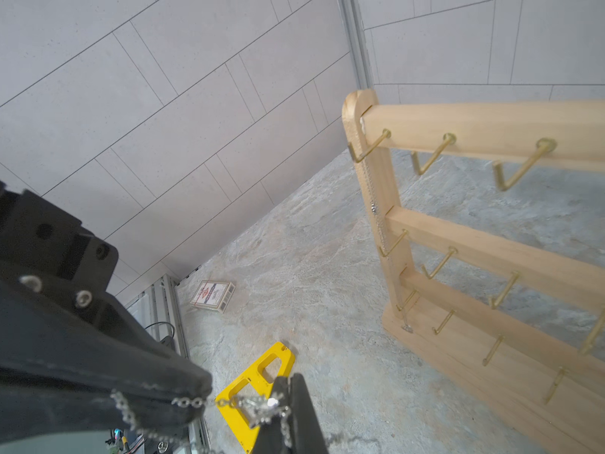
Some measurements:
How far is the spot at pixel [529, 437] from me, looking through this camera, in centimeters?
Approximately 23.9 centimeters.
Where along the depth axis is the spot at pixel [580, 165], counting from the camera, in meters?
Around 0.115 meters.
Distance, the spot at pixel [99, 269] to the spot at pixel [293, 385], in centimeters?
Close to 11.7 centimeters.
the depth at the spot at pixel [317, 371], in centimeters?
Approximately 35.8 centimeters.
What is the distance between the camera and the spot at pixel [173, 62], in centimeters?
About 53.5 centimeters from the camera.
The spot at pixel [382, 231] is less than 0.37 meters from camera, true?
Yes.
